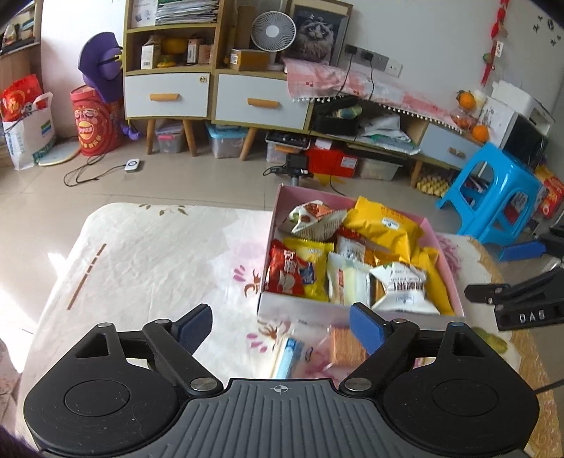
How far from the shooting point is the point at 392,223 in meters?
0.324

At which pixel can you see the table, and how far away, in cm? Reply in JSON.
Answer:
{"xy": [148, 254], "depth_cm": 30.4}

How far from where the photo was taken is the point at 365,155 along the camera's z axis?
1.110 meters

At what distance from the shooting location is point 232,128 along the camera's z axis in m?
1.064

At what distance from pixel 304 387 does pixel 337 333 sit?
21.1cm

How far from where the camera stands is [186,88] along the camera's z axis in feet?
2.712

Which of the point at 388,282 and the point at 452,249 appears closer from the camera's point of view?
the point at 388,282

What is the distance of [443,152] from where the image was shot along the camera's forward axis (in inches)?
41.76

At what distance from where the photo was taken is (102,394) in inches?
1.84

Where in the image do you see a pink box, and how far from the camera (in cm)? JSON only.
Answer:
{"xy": [317, 310], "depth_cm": 25.2}

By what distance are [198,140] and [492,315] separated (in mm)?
1216

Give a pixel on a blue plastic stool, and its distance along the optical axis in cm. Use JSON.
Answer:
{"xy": [494, 201], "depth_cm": 82.6}

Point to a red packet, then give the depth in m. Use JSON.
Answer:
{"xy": [286, 270], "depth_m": 0.264}

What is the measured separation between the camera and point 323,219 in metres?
0.325

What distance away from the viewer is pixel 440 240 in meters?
0.434

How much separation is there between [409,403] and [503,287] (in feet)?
0.532

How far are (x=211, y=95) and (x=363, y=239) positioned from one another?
2.777 ft

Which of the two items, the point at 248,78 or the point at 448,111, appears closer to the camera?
the point at 248,78

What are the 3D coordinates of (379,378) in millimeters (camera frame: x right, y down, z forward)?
(27, 37, 62)

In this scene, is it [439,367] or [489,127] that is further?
[489,127]

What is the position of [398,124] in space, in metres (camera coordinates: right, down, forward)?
(0.536, -0.551, 1.040)
